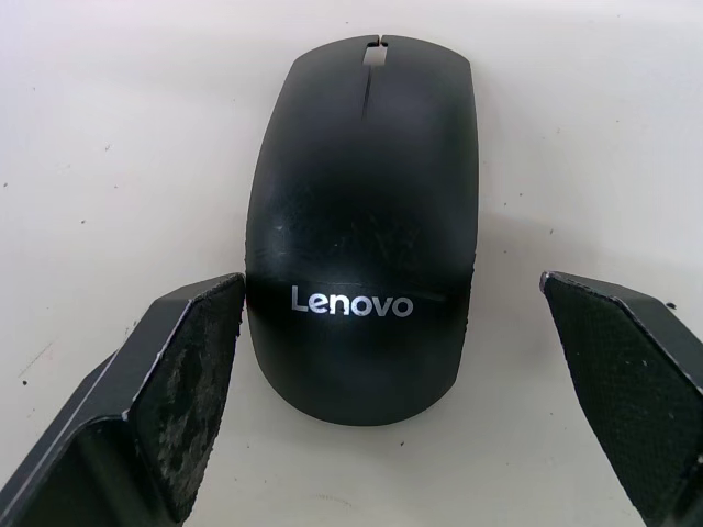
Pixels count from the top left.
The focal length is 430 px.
When you look at this picture and think about how far things are from the camera, which would you say is nearer, the cover located at <363, 225> or the surface at <464, 56>?
a: the cover located at <363, 225>
b: the surface at <464, 56>
a
Is it more than 2.7 centimeters from the camera to the surface at <659, 361>?
a: No
b: Yes
b
For this image, is the surface at <410, 219> less than 20 centimeters away from the camera?
a: Yes
b: No
a
Work out how far the surface at <648, 466> is from the camera's viewpoint.
a: 3 centimeters
b: 13 centimeters
c: 7 centimeters
c
What distance separates the surface at <194, 426> from the camera?
a: 5 centimeters
b: 7 centimeters
c: 3 centimeters
d: 10 centimeters
b
Give me the range from the camera to the surface at <132, 418>.
a: 21 centimeters
b: 5 centimeters
c: 11 centimeters
d: 3 centimeters
b
How far does the surface at <676, 471> lie from the point of view of this shot?
a: 27 centimeters
b: 6 centimeters
c: 57 centimeters
d: 13 centimeters
b
What's the length of the vector from the cover located at <363, 225> to the surface at <464, 56>?
a: 4 centimeters
b: 8 centimeters
b
